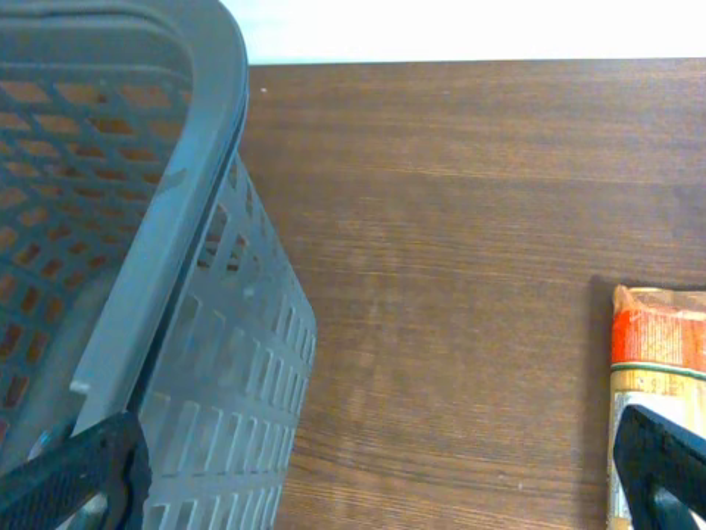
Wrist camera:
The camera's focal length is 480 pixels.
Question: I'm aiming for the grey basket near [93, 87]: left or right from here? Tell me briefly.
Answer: Measured against the claw, the grey basket lies left.

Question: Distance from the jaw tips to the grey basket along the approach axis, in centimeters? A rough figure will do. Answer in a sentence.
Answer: The approach-axis offset between the TCP and the grey basket is 18 centimetres.

